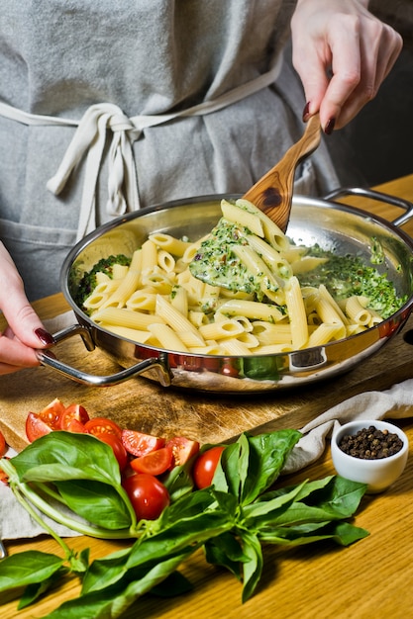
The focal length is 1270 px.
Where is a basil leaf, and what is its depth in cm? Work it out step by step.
Pixel: (119, 592)
Endpoints: (44, 618), (194, 551)
Size in pixels = √((194 - 44)² + (618 - 551)²) = 164 px
Real size ≈ 11.0 cm
Distance from the camera = focal length × real size / size in pixels = 1270 × 11.0 / 164 = 85.2 cm
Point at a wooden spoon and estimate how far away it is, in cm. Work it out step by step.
Pixel: (283, 177)
Endpoints: (264, 213), (318, 115)
Size in pixels = √((318 - 264)² + (213 - 115)²) = 112 px
Real size ≈ 10.7 cm
Distance from the camera = focal length × real size / size in pixels = 1270 × 10.7 / 112 = 121.3 cm
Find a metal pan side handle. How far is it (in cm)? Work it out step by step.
Pixel: (95, 379)
Endpoints: (36, 351), (170, 377)
Size in pixels = √((170 - 36)² + (377 - 351)²) = 136 px
Real size ≈ 11.0 cm
Distance from the camera = focal length × real size / size in pixels = 1270 × 11.0 / 136 = 102.7 cm
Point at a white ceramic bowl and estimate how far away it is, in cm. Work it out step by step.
Pixel: (369, 467)
Endpoints: (332, 440), (402, 472)
Size in pixels = √((402 - 332)² + (472 - 440)²) = 77 px
Real size ≈ 5.8 cm
Distance from the camera = focal length × real size / size in pixels = 1270 × 5.8 / 77 = 95.7 cm
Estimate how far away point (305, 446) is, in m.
1.011
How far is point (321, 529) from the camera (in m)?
0.924
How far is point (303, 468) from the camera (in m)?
1.007
